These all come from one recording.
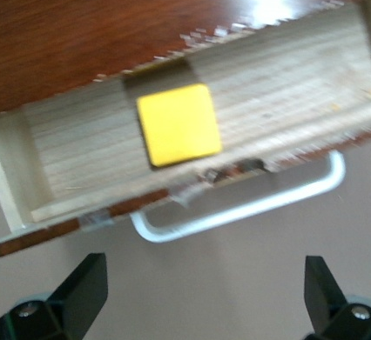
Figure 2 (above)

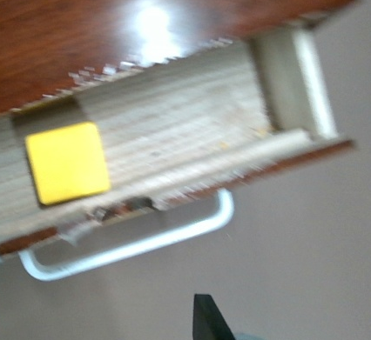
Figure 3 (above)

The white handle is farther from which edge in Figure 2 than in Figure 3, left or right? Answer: left
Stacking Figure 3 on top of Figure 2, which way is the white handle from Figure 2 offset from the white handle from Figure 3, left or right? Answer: right
